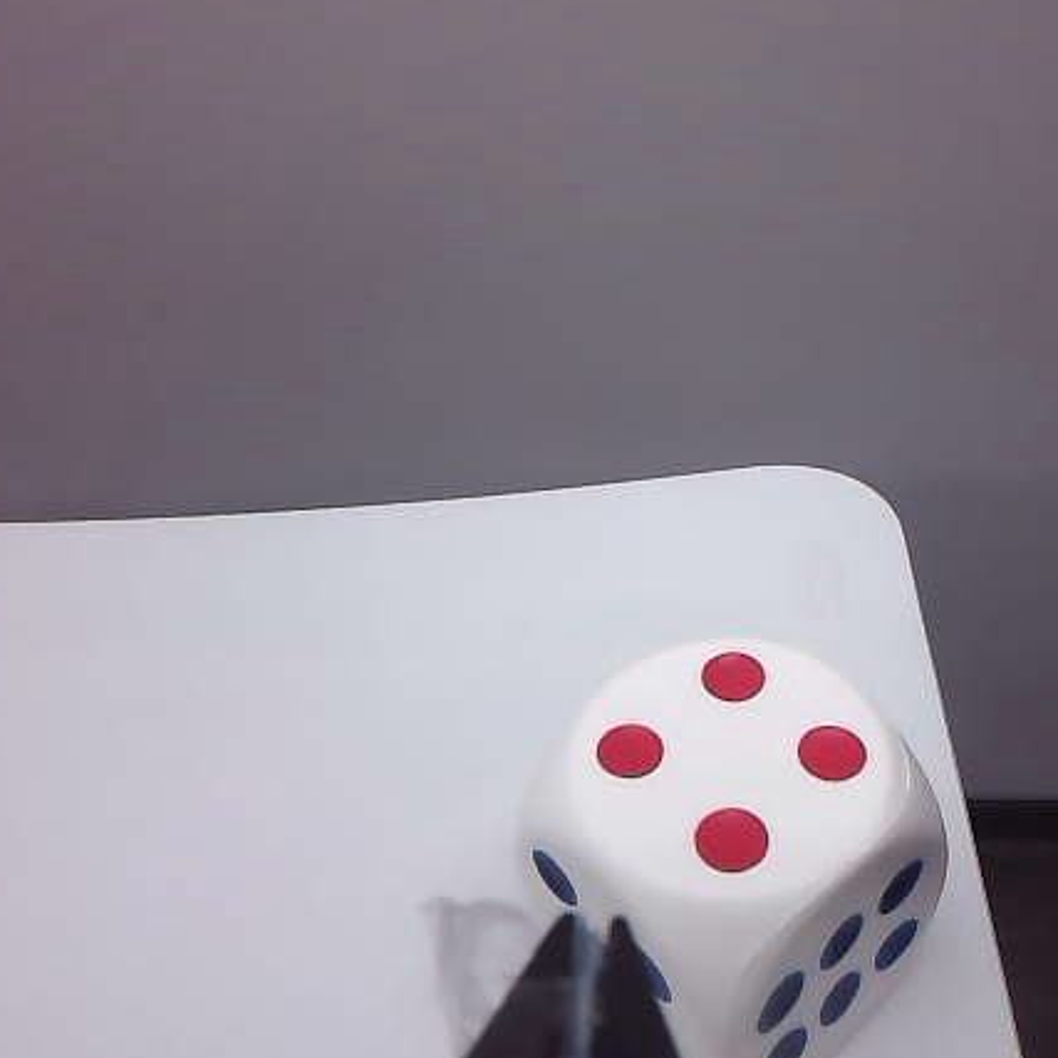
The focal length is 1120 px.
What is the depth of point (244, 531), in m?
0.482
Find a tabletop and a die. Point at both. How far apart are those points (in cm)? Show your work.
Tabletop: pixel (214, 749), depth: about 38.6 cm
Die: pixel (737, 858), depth: about 24.5 cm
Difference across the image: about 17.3 cm
Depth difference = 38.6 - 24.5 = 14.1 cm
Straight-line distance = sqrt(difference across the image^2 + depth difference^2) = sqrt(17.3^2 + 14.1^2) = 22.3 cm
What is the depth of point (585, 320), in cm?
79.7
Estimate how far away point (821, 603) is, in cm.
42.8
